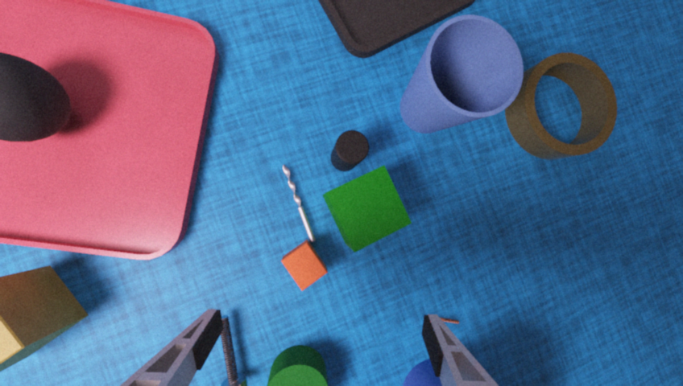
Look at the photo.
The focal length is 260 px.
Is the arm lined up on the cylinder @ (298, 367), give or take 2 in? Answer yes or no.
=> no
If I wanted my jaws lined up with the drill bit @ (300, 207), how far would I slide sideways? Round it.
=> left 3 cm
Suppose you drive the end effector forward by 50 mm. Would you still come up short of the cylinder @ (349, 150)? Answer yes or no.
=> yes
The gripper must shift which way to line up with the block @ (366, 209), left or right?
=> right
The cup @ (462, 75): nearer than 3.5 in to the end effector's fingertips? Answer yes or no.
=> no
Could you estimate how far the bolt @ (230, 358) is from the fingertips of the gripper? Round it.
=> 12 cm
